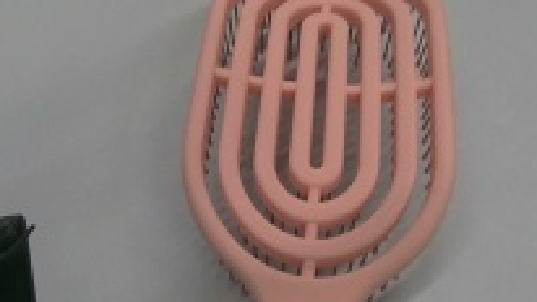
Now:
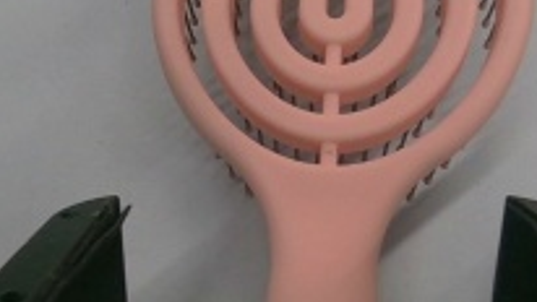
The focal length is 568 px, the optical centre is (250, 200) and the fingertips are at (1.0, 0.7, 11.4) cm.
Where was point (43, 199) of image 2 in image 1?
[74, 290]
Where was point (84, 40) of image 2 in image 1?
[115, 162]
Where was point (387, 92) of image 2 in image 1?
[352, 223]
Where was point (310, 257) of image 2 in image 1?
out of view
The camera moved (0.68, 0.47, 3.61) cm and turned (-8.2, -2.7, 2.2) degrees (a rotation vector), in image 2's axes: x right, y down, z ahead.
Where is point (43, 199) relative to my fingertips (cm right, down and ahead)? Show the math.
Same point in image 1: (74, 290)
Lens distortion: small
Without the rotation = (74, 290) rotated by (8.2, 2.7, -2.2) degrees = (107, 213)
Shift in x = 107 - 43 = 64 px
Pixels from centre = 107 - 250 = -143 px
Depth = (focal length * move right - pixels from centre * move ahead) / shift = (568 * 0.68 - (-143) * 3.61) / 64 = (386.24 - (-516.23)) / 64 = 902.47 / 64 = 14.1 cm
Right of the camera = (x - centre x) * depth / focal length = (43 - 250) * 14.1 / 568 = -5.1 cm
Down from the camera = (y - centre y) * depth / focal length = (199 - 200) * 14.1 / 568 = 0.0 cm
Offset = (right, down, depth) - fingertips = (-5.1, 0.0, 14.1) - (1.0, 0.7, 11.4) = (-6.1, -0.7, 2.7) cm
Between the fingers? no
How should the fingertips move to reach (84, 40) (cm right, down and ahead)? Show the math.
Same point in image 1: (115, 162)
Lens distortion: small
Without the rotation = (115, 162) rotated by (8.2, 2.7, -2.2) degrees = (138, 85)
Shift in x = 138 - 84 = 54 px
Pixels from centre = 138 - 250 = -112 px
Depth = (focal length * move right - pixels from centre * move ahead) / shift = (568 * 0.68 - (-112) * 3.61) / 54 = (386.24 - (-404.32)) / 54 = 790.56 / 54 = 14.6 cm
Right of the camera = (x - centre x) * depth / focal length = (84 - 250) * 14.6 / 568 = -4.3 cm
Down from the camera = (y - centre y) * depth / focal length = (40 - 200) * 14.6 / 568 = -4.1 cm
Offset = (right, down, depth) - fingertips = (-4.3, -4.1, 14.6) - (1.0, 0.7, 11.4) = (-5.3, -4.8, 3.2) cm
Between the fingers? no
